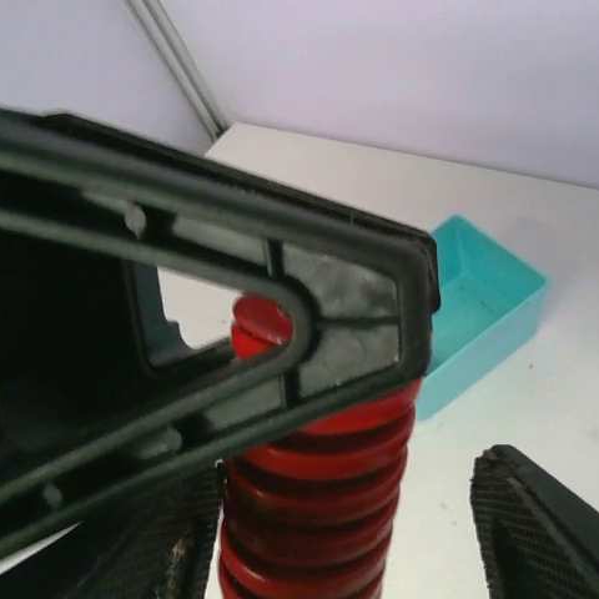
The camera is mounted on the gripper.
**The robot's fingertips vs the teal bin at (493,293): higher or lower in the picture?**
Lower

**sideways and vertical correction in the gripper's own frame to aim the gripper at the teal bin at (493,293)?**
Right by 14.3 cm, down by 12.2 cm

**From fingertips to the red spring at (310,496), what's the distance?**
~1.7 cm

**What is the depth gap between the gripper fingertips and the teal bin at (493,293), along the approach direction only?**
~33.8 cm

